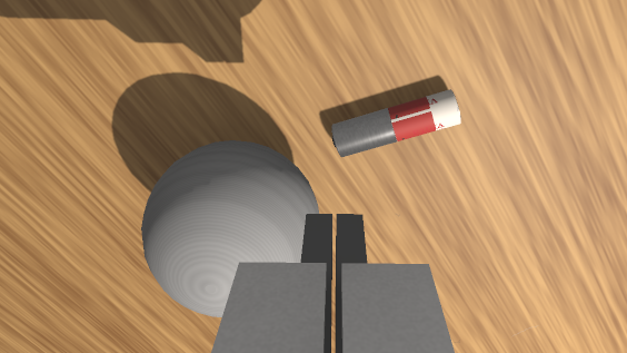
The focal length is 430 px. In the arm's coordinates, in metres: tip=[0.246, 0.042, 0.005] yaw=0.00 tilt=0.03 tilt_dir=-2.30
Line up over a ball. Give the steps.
Ball: pixel (222, 219)
Spot straight below the gripper: (339, 135)
Offset right in the picture ≈ -0.036 m
Offset up in the picture ≈ -0.009 m
Picture right, in the arm's axes = (cos(yaw), sin(yaw)) = (cos(0.00), sin(0.00)) = (1.000, 0.000)
Picture up, in the arm's axes = (-sin(yaw), cos(yaw)) = (0.000, 1.000)
Move = offset right × picture right + offset up × picture up = -0.036 × (1.000, 0.000) + (-0.009) × (0.000, 1.000) = (-0.036, -0.009) m
Goal = tip + move = (0.246, 0.042) + (-0.036, -0.009) = (0.210, 0.033) m
Length of the move = √((-0.036)² + (-0.009)²) = 0.037 m
Lined up before moving (within 0.02 m)? 0.037 ≥ 0.02, so no
